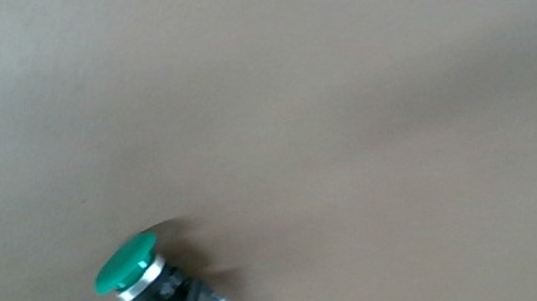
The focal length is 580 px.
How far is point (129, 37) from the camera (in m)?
0.275
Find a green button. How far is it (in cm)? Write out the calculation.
Pixel: (122, 272)
Edge pixels: (101, 294), (154, 234)
Apparent size = sqrt((154 - 101)**2 + (294 - 234)**2) = 80 px
Real size ~ 3.8 cm
Depth = focal length * real size / apparent size = 580 * 3.8 / 80 = 27.6 cm
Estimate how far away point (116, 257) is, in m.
0.294
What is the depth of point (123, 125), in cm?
28.7
